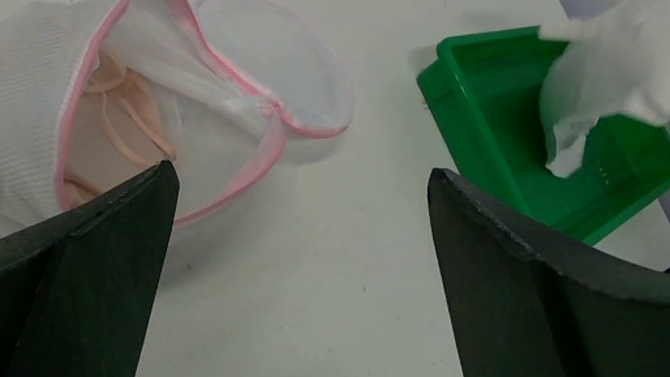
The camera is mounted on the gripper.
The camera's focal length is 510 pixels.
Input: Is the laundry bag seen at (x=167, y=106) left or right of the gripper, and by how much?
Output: 107 mm left
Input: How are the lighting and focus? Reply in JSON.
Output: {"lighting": "dim", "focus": "slightly soft"}
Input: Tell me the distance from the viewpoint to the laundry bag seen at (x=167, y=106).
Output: 366 mm
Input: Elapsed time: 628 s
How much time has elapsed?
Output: The elapsed time is 628 s.
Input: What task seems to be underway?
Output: The gripper seems to be sorting or packing fabric items on a white surface.
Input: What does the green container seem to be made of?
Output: Plastic
